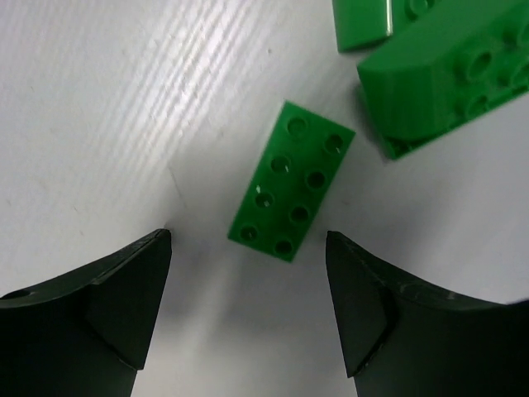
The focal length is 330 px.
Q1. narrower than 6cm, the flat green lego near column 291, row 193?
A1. yes

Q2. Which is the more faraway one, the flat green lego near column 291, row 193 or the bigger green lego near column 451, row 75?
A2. flat green lego

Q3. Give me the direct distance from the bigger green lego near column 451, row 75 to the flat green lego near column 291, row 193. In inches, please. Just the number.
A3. 2.7

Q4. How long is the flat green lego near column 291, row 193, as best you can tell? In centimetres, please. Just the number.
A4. 6.1

